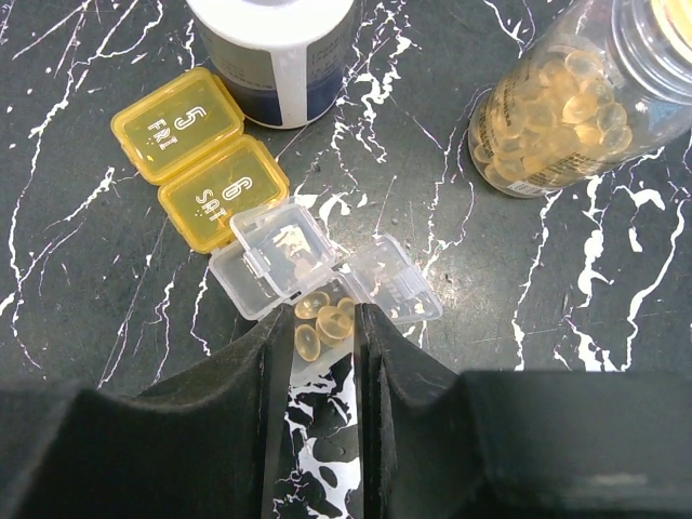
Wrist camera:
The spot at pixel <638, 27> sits 10 cm from the camera.
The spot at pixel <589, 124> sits 12 cm from the camera.
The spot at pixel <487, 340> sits 18 cm from the camera.
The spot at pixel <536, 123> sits 13 cm from the camera.
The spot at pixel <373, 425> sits 8 cm from the camera.
